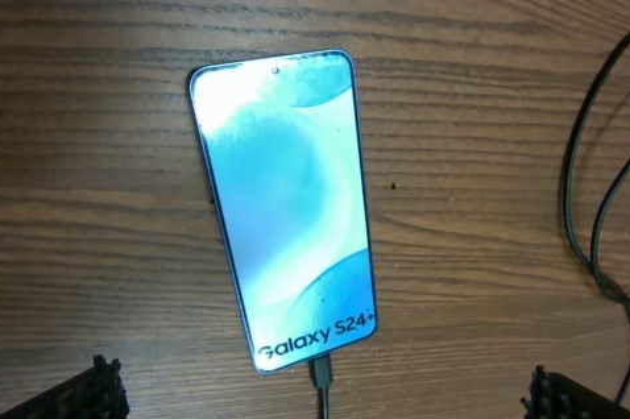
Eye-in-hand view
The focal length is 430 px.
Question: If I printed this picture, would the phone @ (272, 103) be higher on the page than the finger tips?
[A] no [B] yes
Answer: B

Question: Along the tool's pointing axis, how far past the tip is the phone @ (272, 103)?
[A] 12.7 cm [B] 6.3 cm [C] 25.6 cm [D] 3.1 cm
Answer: A

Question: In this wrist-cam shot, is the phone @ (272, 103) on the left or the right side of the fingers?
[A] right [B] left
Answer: B

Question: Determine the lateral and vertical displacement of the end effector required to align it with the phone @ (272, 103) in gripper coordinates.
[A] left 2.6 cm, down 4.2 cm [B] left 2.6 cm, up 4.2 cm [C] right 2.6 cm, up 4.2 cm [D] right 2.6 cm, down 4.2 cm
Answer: B

